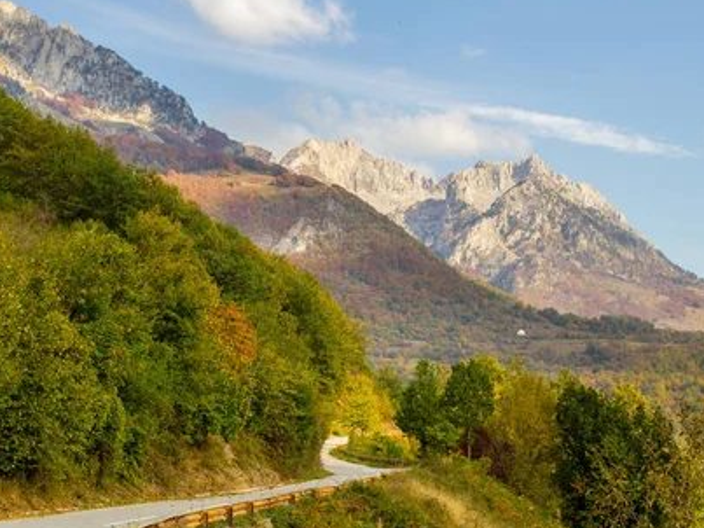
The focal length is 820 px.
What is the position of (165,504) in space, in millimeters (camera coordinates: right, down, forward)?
(-7786, 10005, 34008)

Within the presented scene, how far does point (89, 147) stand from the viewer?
79279 millimetres

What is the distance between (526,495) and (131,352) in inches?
1613

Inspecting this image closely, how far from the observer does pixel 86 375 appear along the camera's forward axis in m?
30.8

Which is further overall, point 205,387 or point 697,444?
point 205,387

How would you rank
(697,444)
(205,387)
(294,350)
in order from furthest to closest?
1. (294,350)
2. (205,387)
3. (697,444)

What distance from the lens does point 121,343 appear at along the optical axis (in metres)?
35.0

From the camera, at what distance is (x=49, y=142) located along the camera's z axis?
77.1 m

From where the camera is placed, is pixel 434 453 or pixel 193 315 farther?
pixel 434 453

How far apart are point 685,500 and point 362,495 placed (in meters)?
14.8

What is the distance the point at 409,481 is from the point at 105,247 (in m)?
18.5

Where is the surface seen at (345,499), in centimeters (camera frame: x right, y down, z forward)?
(-27, 884, 3080)

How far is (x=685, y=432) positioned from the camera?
66.6ft

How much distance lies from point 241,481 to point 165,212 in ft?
106

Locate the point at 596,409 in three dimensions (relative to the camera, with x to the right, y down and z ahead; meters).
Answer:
(19.63, 11.72, 66.16)

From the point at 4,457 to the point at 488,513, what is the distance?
88.8 ft

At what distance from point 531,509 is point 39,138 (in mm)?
55600

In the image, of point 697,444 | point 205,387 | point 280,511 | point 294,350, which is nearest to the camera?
point 697,444

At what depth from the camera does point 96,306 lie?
34.9 metres

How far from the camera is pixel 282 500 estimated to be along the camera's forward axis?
27.8 m

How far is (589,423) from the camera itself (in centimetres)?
6420

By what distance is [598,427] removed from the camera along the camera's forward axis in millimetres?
64391

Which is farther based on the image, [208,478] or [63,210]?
[63,210]
